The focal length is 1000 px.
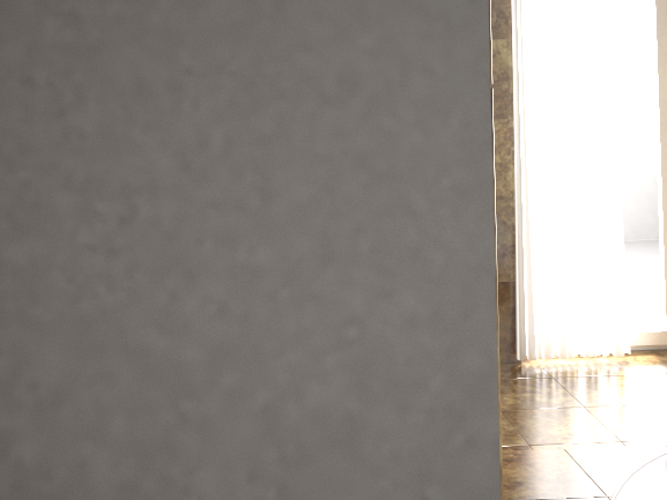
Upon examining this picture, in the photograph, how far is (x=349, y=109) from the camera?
1.93 feet

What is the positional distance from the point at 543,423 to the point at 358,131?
365cm

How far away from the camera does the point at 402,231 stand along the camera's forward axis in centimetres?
61

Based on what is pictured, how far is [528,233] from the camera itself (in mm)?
4601

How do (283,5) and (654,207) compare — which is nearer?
(283,5)

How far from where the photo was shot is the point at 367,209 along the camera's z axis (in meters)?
0.60

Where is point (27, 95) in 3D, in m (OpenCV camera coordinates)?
(-0.18, -0.09, 0.56)

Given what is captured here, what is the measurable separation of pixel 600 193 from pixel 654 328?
1.07 meters

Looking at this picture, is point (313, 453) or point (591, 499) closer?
point (313, 453)

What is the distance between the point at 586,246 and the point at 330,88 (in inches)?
168

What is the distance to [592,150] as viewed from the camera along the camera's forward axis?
4599mm

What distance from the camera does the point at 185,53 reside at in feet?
1.86

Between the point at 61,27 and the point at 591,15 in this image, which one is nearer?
the point at 61,27

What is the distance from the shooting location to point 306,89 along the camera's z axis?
1.91 ft

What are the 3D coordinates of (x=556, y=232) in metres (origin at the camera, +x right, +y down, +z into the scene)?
(0.98, -0.09, 4.65)

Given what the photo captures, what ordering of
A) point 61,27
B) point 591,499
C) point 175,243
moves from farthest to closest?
point 591,499
point 175,243
point 61,27

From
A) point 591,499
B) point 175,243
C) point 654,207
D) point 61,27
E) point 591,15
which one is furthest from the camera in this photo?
point 654,207

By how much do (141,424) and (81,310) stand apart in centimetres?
7

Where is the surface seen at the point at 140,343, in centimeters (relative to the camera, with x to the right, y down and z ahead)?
(-11, 5, 60)

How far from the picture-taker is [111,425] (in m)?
0.61

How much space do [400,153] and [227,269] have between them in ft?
0.40

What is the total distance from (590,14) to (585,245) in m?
1.02

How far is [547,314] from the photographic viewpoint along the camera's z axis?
4.68 m
